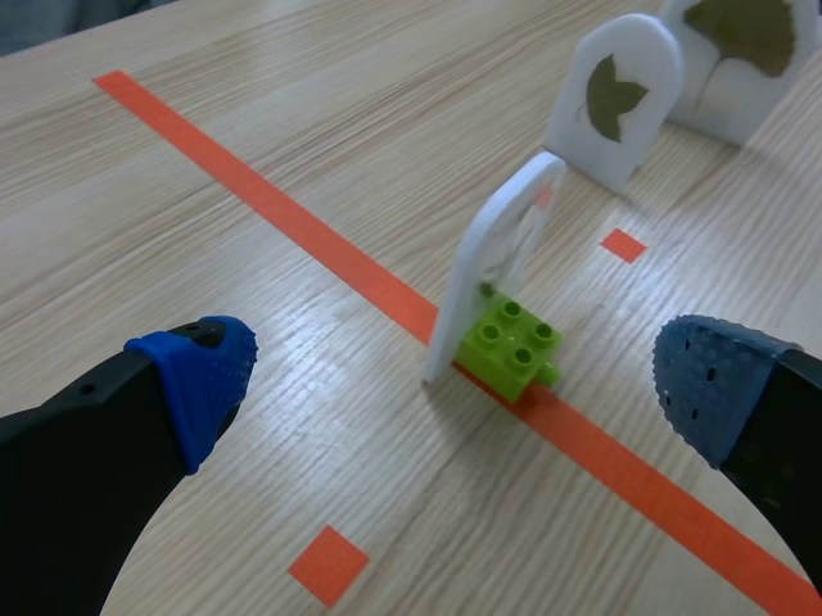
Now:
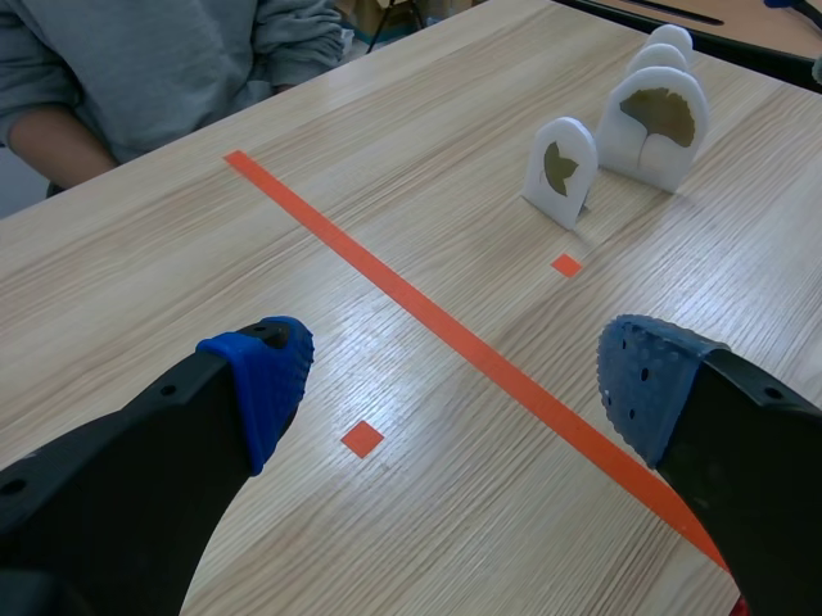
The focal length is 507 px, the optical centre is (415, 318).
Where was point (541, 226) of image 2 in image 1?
[577, 188]
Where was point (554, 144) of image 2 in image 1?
[608, 60]
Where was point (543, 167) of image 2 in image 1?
[586, 98]
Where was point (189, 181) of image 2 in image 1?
[33, 112]
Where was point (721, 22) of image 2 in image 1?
out of view
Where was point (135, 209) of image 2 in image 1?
out of view
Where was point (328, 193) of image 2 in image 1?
[257, 134]
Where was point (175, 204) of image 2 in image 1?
[4, 146]
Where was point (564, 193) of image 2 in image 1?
[616, 137]
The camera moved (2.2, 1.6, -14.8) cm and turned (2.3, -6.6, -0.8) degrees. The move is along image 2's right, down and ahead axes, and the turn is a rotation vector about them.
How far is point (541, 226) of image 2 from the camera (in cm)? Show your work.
In image 1: (577, 188)
Lens distortion: small
With the camera's turn undone = (577, 188) rotated by (-2.3, 6.6, 0.8) degrees = (644, 207)
Shift in x = 644 − 541 = 103 px
Pixels from centre = 644 − 415 = 229 px
Depth = (focal length × move right − pixels from centre × move ahead) / shift = (507 × 2.2 − 229 × (-14.8)) / 103 = (1115.4 − (-3389.2)) / 103 = 4504.6 / 103 = 43.7 cm
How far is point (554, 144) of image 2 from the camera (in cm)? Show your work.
In image 1: (608, 60)
Lens distortion: small
With the camera's turn undone = (608, 60) rotated by (-2.3, 6.6, 0.8) degrees = (677, 76)
Shift in x = 677 − 554 = 123 px
Pixels from centre = 677 − 415 = 262 px
Depth = (focal length × move right − pixels from centre × move ahead) / shift = (507 × 2.2 − 262 × (-14.8)) / 123 = (1115.4 − (-3877.6)) / 123 = 4993 / 123 = 40.6 cm
